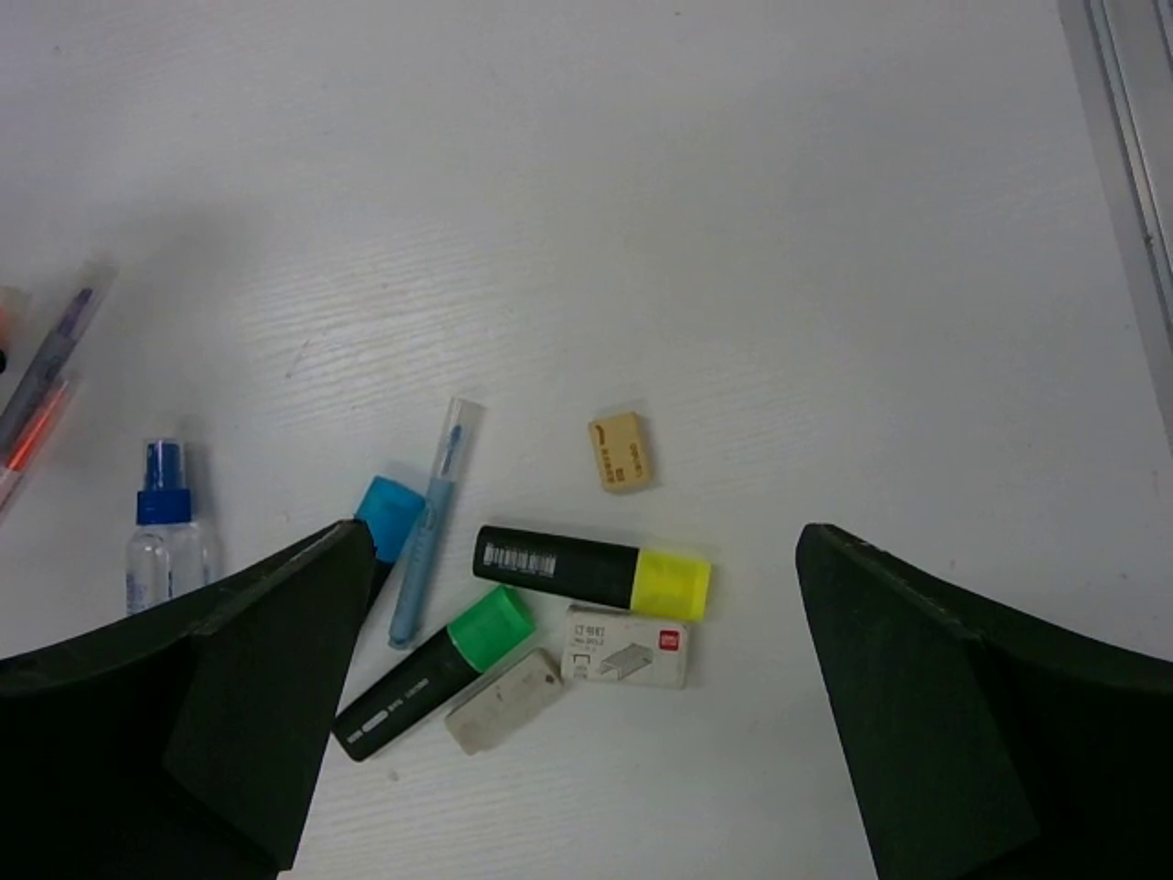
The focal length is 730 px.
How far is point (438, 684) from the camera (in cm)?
31.9
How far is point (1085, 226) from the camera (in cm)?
31.8
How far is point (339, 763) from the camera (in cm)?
33.5
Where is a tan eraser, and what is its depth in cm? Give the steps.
Location: (620, 450)
Edges: (612, 416), (630, 489)
Span in pixels = sqrt((630 - 612)**2 + (489 - 416)**2) = 75 px
Actual span ~ 3.3 cm
Distance from the camera = focal length * actual span / span in pixels = 730 * 3.3 / 75 = 32.1 cm
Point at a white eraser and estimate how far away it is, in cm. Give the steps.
Location: (510, 701)
Edges: (456, 741), (556, 667)
Span in pixels = sqrt((556 - 456)**2 + (741 - 667)**2) = 124 px
Actual span ~ 5.7 cm
Distance from the camera = focal length * actual span / span in pixels = 730 * 5.7 / 124 = 33.6 cm
